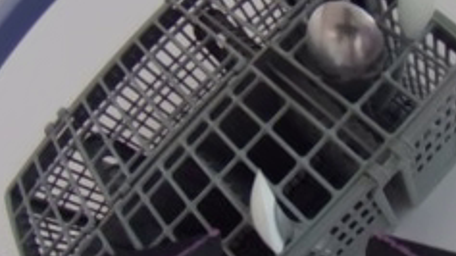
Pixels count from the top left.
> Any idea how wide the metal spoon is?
1.2 inches.
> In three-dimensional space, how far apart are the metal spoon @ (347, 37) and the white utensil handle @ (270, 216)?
2.6 inches.
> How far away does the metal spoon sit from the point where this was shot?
5.9 inches.
